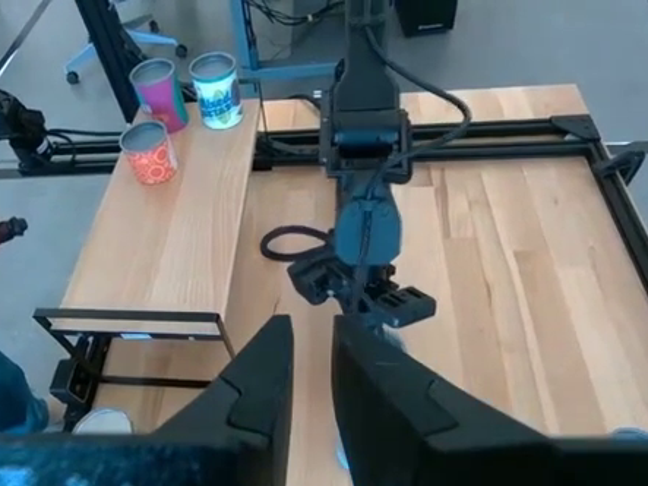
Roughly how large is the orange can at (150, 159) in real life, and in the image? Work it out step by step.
Real size: about 8.2 cm
Opposite edges: (138, 123), (158, 181)
Apparent size = sqrt((158 - 138)^2 + (181 - 123)^2) = 61 px
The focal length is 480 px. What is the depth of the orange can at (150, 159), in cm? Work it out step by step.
Distance = focal length * real size / apparent size = 480 * 8.2 / 61 = 64.5 cm
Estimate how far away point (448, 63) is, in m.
2.363
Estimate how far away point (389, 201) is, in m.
0.429
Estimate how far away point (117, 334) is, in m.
0.513
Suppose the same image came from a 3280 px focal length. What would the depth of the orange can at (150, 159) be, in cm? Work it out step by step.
Distance = focal length * real size / apparent size = 3280 * 8.2 / 61 = 440.9 cm
